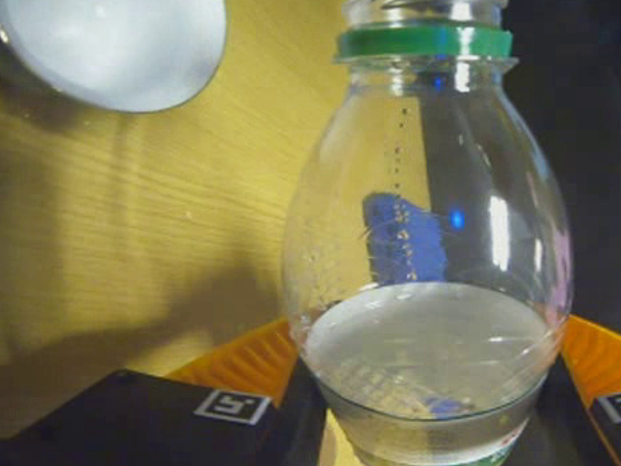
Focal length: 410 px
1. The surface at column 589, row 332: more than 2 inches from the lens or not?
Yes
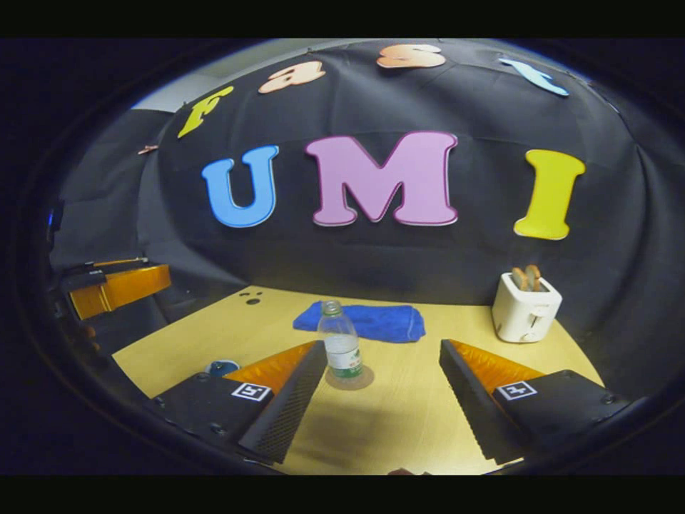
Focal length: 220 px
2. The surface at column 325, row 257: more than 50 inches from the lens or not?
No
